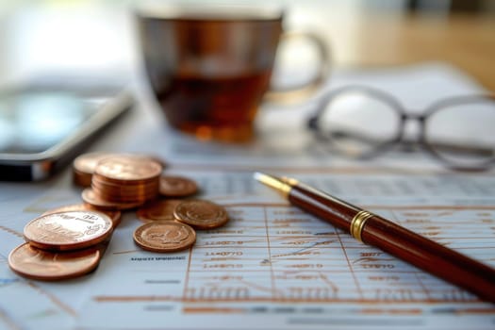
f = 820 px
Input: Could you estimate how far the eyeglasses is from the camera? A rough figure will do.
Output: 51cm
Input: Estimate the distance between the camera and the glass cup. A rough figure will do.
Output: 45cm
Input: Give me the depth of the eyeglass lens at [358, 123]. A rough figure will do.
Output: 51cm
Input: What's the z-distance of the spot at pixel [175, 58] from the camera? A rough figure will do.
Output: 46cm
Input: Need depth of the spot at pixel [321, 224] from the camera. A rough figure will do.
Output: 36cm
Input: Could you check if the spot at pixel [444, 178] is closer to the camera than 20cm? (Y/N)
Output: N
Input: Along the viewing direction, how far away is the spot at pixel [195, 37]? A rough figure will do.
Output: 45cm
